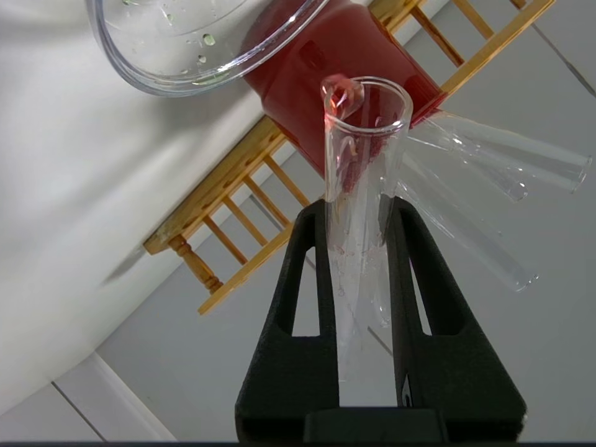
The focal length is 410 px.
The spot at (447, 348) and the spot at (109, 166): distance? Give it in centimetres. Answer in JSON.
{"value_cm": 19.0}
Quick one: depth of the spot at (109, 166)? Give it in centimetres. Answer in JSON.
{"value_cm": 21.4}
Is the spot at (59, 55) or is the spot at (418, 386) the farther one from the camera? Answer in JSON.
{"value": "spot at (59, 55)"}
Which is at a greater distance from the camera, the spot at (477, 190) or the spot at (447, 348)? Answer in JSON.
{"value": "spot at (477, 190)"}
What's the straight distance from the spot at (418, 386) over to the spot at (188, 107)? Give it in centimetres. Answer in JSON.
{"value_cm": 18.9}
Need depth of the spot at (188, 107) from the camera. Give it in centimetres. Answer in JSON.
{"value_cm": 22.1}
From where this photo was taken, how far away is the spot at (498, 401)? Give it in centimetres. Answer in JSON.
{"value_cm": 7.6}
